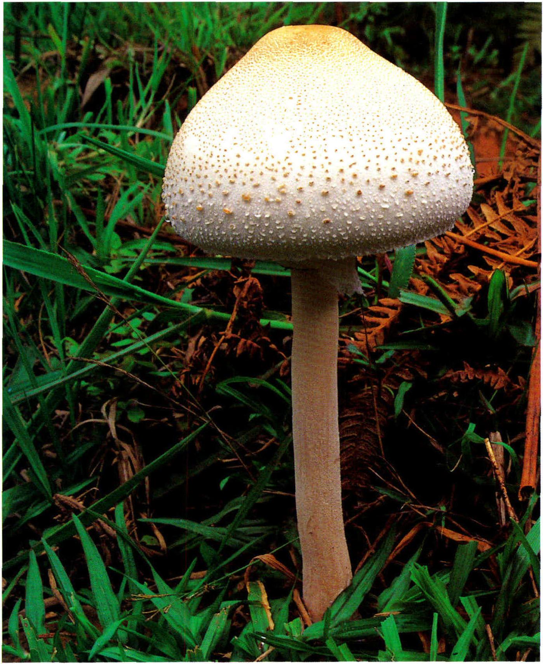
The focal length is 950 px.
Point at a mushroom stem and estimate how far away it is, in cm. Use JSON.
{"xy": [317, 436], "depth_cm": 32.8}
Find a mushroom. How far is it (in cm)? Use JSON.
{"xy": [314, 212], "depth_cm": 27.3}
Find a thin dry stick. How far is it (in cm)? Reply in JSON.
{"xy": [532, 420], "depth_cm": 34.3}
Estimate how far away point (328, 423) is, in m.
0.33
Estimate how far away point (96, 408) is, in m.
0.41
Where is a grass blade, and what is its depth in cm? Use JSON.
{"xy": [110, 498], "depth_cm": 34.8}
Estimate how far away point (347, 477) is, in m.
0.37
